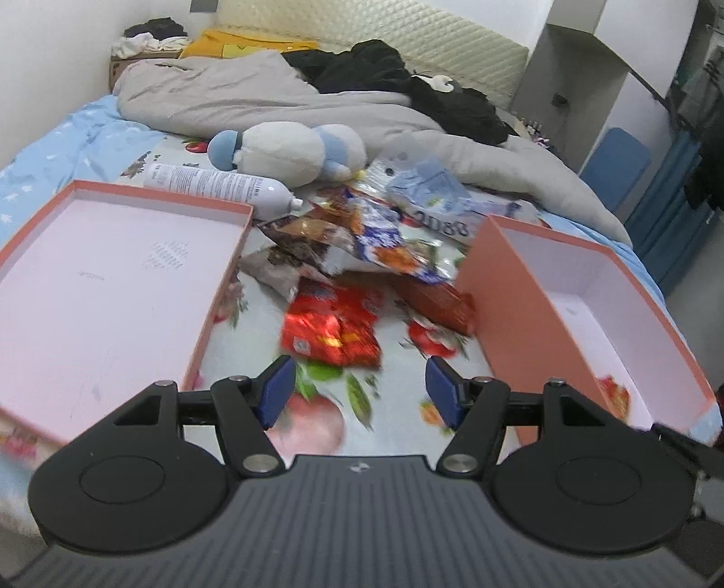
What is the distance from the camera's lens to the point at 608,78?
1342mm

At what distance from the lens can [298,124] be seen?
0.473 metres

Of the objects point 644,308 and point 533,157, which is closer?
point 644,308

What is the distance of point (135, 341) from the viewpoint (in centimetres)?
27.1

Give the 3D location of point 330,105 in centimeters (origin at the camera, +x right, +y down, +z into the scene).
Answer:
(-7.0, -39.5, 67.2)

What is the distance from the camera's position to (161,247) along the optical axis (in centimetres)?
36.8

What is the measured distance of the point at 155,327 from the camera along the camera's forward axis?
0.290 m

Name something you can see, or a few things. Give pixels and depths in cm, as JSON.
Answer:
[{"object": "red foil packet", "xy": [335, 329], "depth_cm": 33.9}, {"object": "shallow lid", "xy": [113, 280], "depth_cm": 30.9}]

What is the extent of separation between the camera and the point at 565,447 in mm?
58

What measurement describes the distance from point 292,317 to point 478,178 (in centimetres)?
60.4

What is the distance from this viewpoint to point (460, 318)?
40.3 cm

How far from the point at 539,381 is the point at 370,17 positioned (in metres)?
1.951

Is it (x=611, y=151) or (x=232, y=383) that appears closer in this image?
(x=232, y=383)

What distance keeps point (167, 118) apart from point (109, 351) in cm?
56.5

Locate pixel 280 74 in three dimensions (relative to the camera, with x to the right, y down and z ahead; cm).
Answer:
(-23.7, -61.0, 82.9)

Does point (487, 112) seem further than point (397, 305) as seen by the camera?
Yes

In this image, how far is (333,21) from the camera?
1433 mm

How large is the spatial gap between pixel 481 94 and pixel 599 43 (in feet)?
2.714
